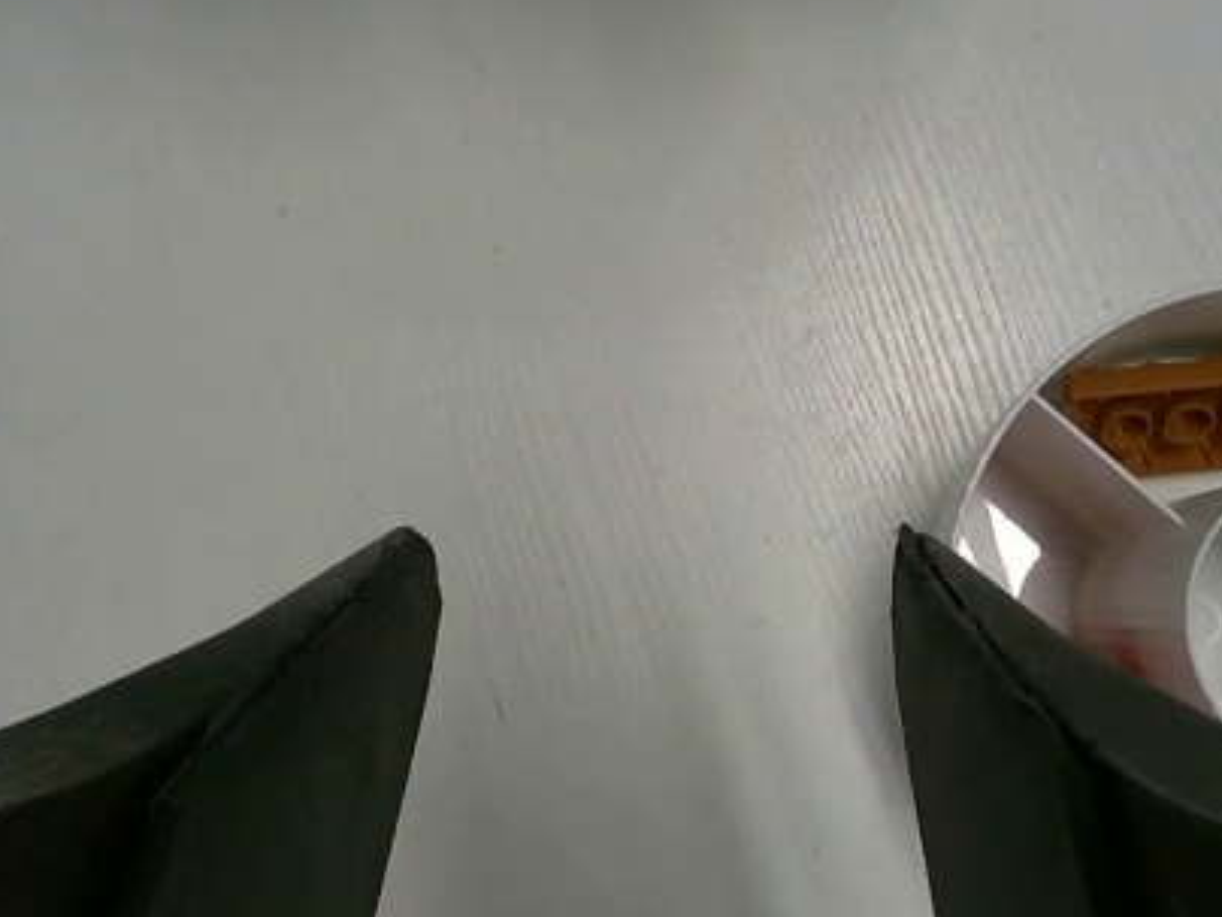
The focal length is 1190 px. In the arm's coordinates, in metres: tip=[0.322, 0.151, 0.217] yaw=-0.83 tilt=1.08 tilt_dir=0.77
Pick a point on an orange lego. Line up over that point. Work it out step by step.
Orange lego: pixel (1199, 413)
Going straight down, the gripper lands at: (722, 618)
Error right in the image ≈ 0.124 m
Error up in the image ≈ 0.052 m
Image right, in the arm's axes = (cos(yaw), sin(yaw)) = (cos(-0.83), sin(-0.83)) = (0.675, -0.738)
Image up, in the arm's axes = (-sin(yaw), cos(yaw)) = (0.738, 0.675)
Move = error right × image right + error up × image up = 0.124 × (0.675, -0.738) + 0.052 × (0.738, 0.675) = (0.122, -0.056) m
Goal = tip + move = (0.322, 0.151) + (0.122, -0.056) = (0.444, 0.095) m
Length of the move = √(0.122² + (-0.056)²) = 0.134 m
Lined up before moving (within 0.02 m)? 0.134 ≥ 0.02, so no
